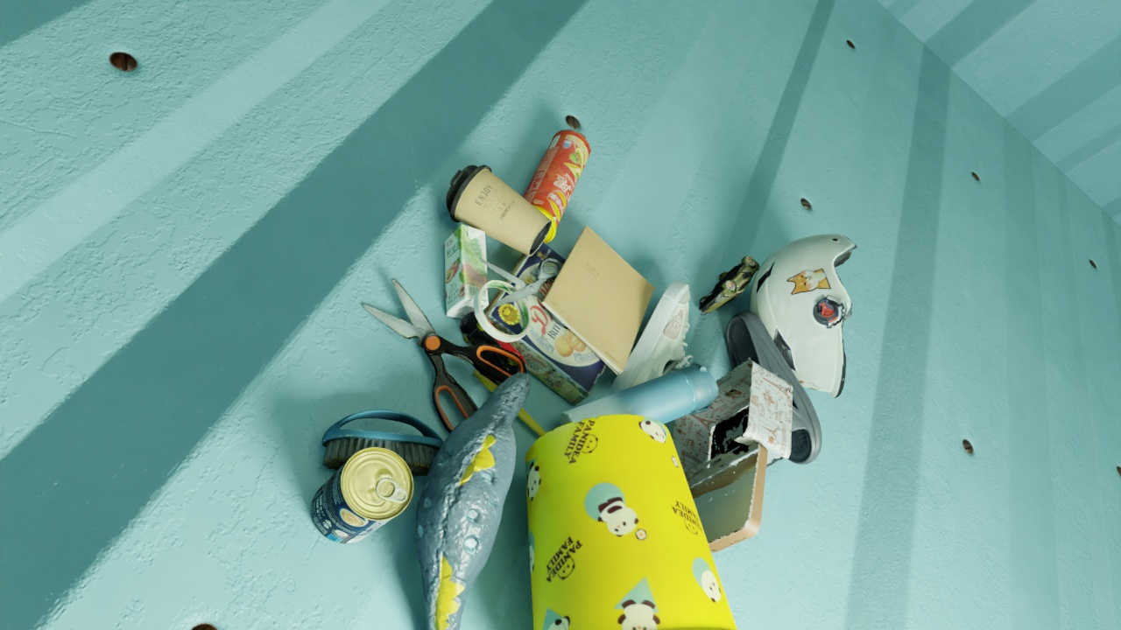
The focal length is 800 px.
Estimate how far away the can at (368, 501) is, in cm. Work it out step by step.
Edge pixels: (324, 536), (402, 458)
Actual size across the line of sight ~ 11.6 cm
Apparent size = sqrt((402 - 324)**2 + (536 - 458)**2) = 110 px
Depth = focal length * actual size / apparent size = 800 * 11.6 / 110 = 84.4 cm
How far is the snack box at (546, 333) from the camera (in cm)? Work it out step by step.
Edge pixels: (522, 257), (580, 402)
Actual size across the line of sight ~ 22.3 cm
Apparent size = sqrt((580 - 522)**2 + (402 - 257)**2) = 156 px
Depth = focal length * actual size / apparent size = 800 * 22.3 / 156 = 114.4 cm
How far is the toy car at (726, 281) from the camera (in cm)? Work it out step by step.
Edge pixels: (699, 308), (758, 263)
Actual size across the line of sight ~ 12.7 cm
Apparent size = sqrt((758 - 699)**2 + (308 - 263)**2) = 74 px
Depth = focal length * actual size / apparent size = 800 * 12.7 / 74 = 137.3 cm
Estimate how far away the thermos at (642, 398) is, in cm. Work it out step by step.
Edge pixels: (562, 422), (707, 369)
Actual size across the line of sight ~ 20.8 cm
Apparent size = sqrt((707 - 562)**2 + (422 - 369)**2) = 154 px
Depth = focal length * actual size / apparent size = 800 * 20.8 / 154 = 108.1 cm
